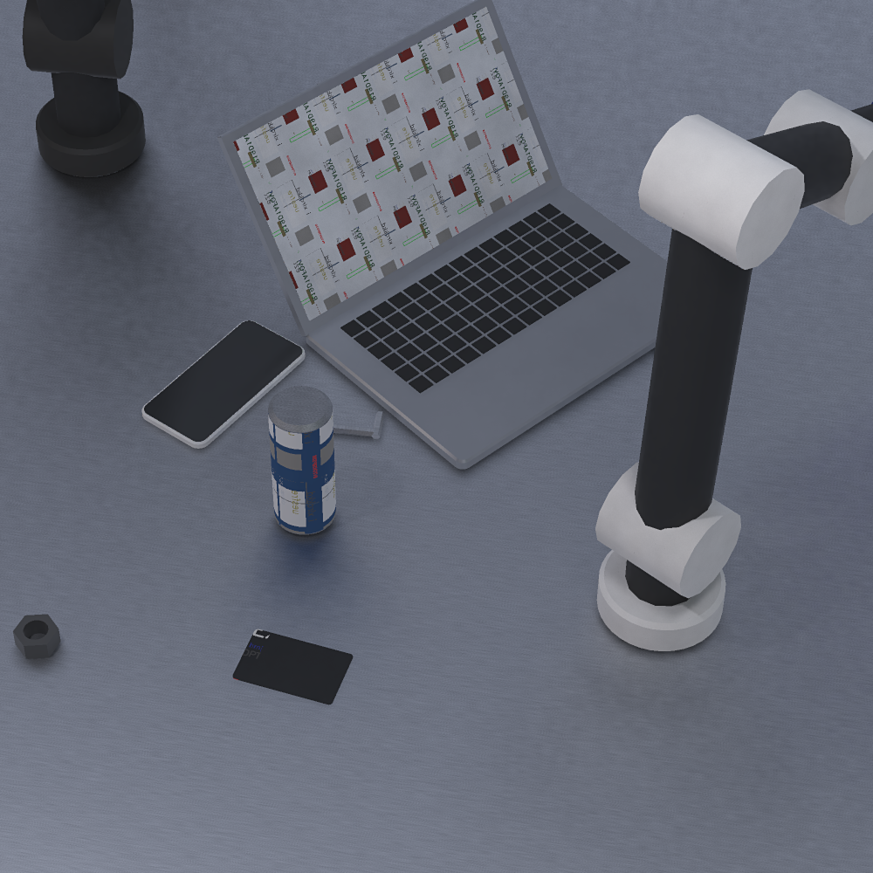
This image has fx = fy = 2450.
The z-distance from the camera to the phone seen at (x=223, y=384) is 2.20 m.
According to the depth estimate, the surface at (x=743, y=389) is 2.21 m from the camera.
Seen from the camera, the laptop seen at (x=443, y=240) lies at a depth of 2.31 m.
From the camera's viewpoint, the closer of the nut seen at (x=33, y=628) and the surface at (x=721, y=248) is the surface at (x=721, y=248).
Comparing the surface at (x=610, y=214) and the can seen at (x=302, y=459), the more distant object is the surface at (x=610, y=214).
